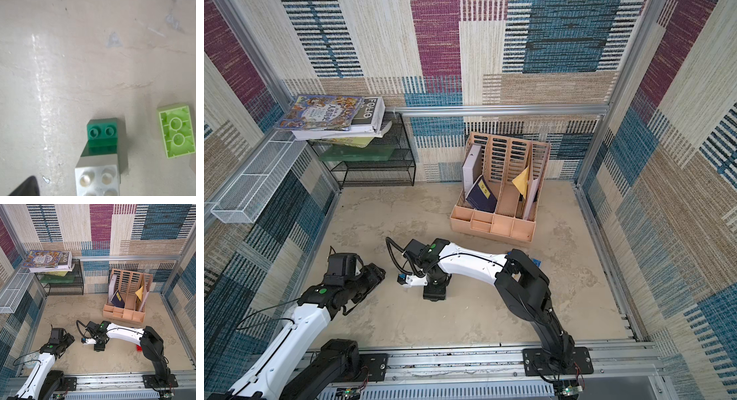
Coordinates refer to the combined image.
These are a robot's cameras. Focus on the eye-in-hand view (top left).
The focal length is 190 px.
<question>how long is the thing, the lime brick @ (177, 131)
Give it in centimetres.</question>
<answer>Roughly 5.3 cm at its longest.</answer>
<question>Would the lime brick @ (177, 131) go between two walls 2.3 cm apart?</question>
<answer>no</answer>
<question>Could you check which is nearer to the camera, the dark green lego brick @ (103, 133) or the cream lego brick @ (97, 187)?</question>
<answer>The cream lego brick is nearer.</answer>
